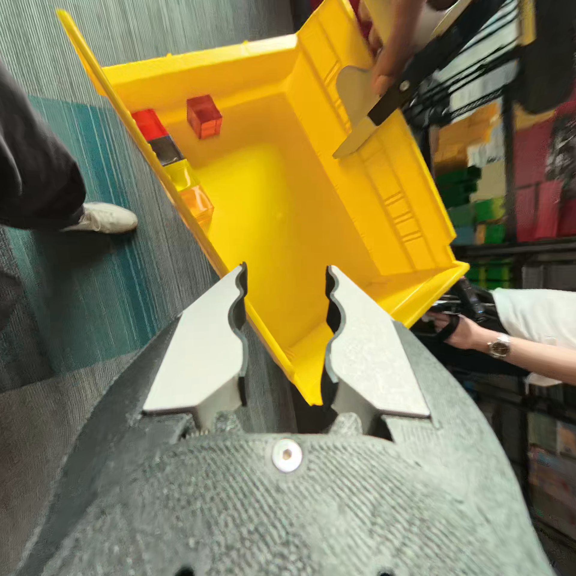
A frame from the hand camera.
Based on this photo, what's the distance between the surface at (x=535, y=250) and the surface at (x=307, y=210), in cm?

250 centimeters.

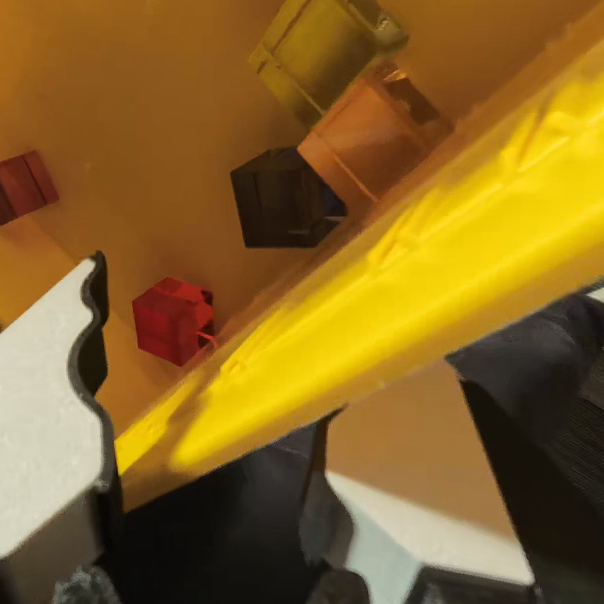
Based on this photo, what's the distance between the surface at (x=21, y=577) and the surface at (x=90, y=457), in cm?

2 centimeters.

